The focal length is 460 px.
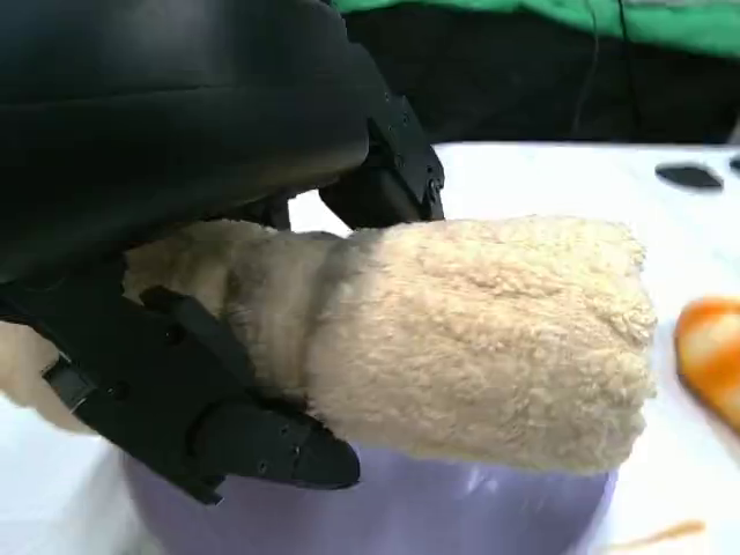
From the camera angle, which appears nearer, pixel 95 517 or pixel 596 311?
pixel 596 311

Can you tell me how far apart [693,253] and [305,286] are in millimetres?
315

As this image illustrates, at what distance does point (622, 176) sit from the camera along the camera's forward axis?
1.351 feet

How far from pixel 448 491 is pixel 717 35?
76.6 cm

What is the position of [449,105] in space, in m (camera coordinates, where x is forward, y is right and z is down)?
(0.760, 0.122, -0.291)

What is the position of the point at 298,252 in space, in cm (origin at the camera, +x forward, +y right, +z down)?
(10.5, -1.8, -0.6)

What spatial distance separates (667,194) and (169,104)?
0.43m

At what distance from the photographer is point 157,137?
0.06 m

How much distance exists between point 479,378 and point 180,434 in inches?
2.30

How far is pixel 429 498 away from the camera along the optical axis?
166 mm

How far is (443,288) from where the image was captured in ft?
0.31

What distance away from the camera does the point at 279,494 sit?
167 millimetres

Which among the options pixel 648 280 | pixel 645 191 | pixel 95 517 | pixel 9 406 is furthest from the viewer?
pixel 645 191

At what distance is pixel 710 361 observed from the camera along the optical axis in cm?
20.3

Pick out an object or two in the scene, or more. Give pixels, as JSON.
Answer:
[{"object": "fluffy towel", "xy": [486, 330]}]

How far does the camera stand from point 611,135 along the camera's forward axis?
0.73 meters

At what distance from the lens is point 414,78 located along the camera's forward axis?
2.458 feet

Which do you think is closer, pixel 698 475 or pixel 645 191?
pixel 698 475
